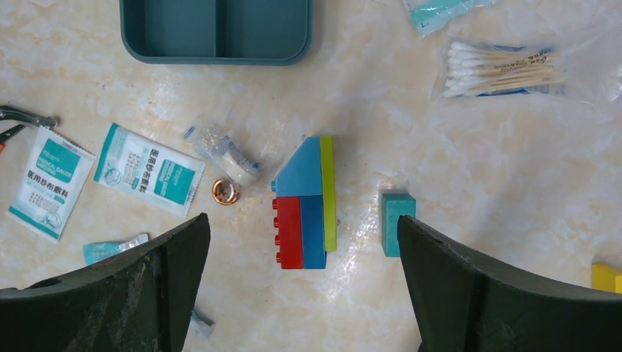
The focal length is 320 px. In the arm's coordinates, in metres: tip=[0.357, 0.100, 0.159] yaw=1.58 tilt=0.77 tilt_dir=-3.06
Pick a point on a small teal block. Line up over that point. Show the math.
Small teal block: pixel (398, 203)
Spot straight below the gripper: (314, 189)
Offset right in the picture: about 0.070 m
Offset up in the picture: about -0.012 m
Picture right, in the arm's axes = (cos(yaw), sin(yaw)) = (cos(1.58), sin(1.58)) = (-0.009, 1.000)
Picture up, in the arm's axes = (-sin(yaw), cos(yaw)) = (-1.000, -0.009)
Move = offset right * picture right + offset up * picture up = 0.070 * (-0.009, 1.000) + (-0.012) * (-1.000, -0.009) = (0.011, 0.070) m
New position = tip + move = (0.357, 0.100) + (0.011, 0.070) = (0.368, 0.170) m
Length of the move = sqrt(0.011^2 + 0.070^2) = 0.071 m
Lined up already (within 0.02 m)? 0.071 >= 0.02, so no
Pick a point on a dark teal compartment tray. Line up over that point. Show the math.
Dark teal compartment tray: pixel (238, 32)
Spot straight below the gripper: (314, 189)
Offset right in the picture: about -0.069 m
Offset up in the picture: about 0.134 m
Picture right, in the arm's axes = (cos(yaw), sin(yaw)) = (cos(1.58), sin(1.58)) = (-0.009, 1.000)
Picture up, in the arm's axes = (-sin(yaw), cos(yaw)) = (-1.000, -0.009)
Move = offset right * picture right + offset up * picture up = -0.069 * (-0.009, 1.000) + 0.134 * (-1.000, -0.009) = (-0.133, -0.070) m
New position = tip + move = (0.357, 0.100) + (-0.133, -0.070) = (0.224, 0.030) m
Length of the move = sqrt((-0.133)^2 + (-0.070)^2) = 0.150 m
Lined up already (within 0.02 m)? 0.150 >= 0.02, so no
